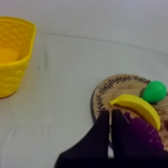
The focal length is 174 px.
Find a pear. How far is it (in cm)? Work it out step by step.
Position in the image: (155, 90)
Edge pixels: (146, 86), (164, 97)
Size in the image = sqrt((164 - 146)**2 + (97 - 86)**2) = 21 px
Actual size ~ 6.8 cm
Distance from the camera = focal length * actual size / size in the image = 174 * 6.8 / 21 = 56.3 cm
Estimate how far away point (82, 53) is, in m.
0.65
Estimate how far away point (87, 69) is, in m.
0.58
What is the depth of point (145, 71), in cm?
69.4
